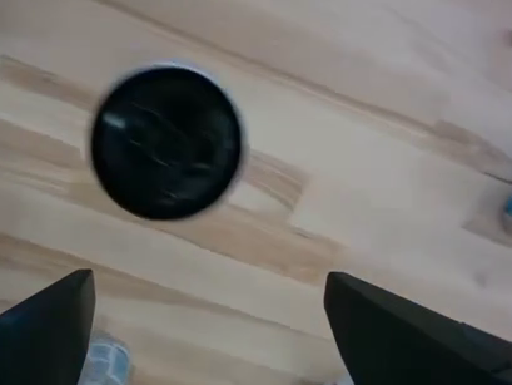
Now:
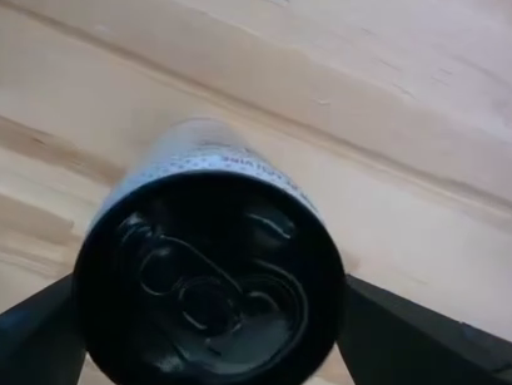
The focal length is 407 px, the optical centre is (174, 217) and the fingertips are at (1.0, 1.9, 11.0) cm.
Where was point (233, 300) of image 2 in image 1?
[186, 150]
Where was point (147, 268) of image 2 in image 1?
[131, 128]
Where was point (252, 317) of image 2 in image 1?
[197, 163]
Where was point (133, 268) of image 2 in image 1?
[123, 128]
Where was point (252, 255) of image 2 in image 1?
[198, 127]
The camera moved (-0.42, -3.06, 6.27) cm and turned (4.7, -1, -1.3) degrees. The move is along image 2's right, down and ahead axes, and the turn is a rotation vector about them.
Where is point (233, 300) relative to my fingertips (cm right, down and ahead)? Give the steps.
Match in image 1: (186, 150)
Lens distortion: small
With the camera's turn undone = (186, 150) rotated by (-4.7, 1, 1.3) degrees = (194, 184)
Parallax in y = 184 − 300 = -116 px
Pixels from centre = 184 − 217 = -33 px
Depth = (focal length × move down − pixels from centre × move ahead) ÷ parallax = (407 × (-3.06) − (-33) × 6.27) ÷ (-116) = (-1245.42 − (-206.91)) ÷ (-116) = -1038.51 ÷ (-116) = 9.0 cm
Right of the camera = (x − centre x) × depth ÷ focal length = (233 − 174) × 9.0 ÷ 407 = 1.3 cm
Down from the camera = (y − centre y) × depth ÷ focal length = (300 − 217) × 9.0 ÷ 407 = 1.8 cm
Offset = (right, down, depth) − fingertips = (1.3, 1.8, 9.0) − (1.0, 1.9, 11.0) = (0.3, -0.1, -2.0) cm
Would the fingertips close on that exact spot? yes
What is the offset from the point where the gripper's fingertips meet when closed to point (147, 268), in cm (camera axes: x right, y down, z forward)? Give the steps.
Match in image 1: (131, 128)
Lens distortion: small
With the camera's turn undone = (131, 128) rotated by (-4.7, 1, 1.3) degrees = (140, 162)
Parallax in y = 162 − 268 = -106 px
Pixels from centre = 162 − 217 = -55 px
Depth = (focal length × move down − pixels from centre × move ahead) ÷ parallax = (407 × (-3.06) − (-55) × 6.27) ÷ (-106) = (-1245.42 − (-344.85)) ÷ (-106) = -900.57 ÷ (-106) = 8.5 cm
Right of the camera = (x − centre x) × depth ÷ focal length = (147 − 174) × 8.5 ÷ 407 = -0.6 cm
Down from the camera = (y − centre y) × depth ÷ focal length = (268 − 217) × 8.5 ÷ 407 = 1.1 cm
Offset = (right, down, depth) − fingertips = (-0.6, 1.1, 8.5) − (1.0, 1.9, 11.0) = (-1.6, -0.8, -2.5) cm
Would the fingertips close on that exact spot? maybe
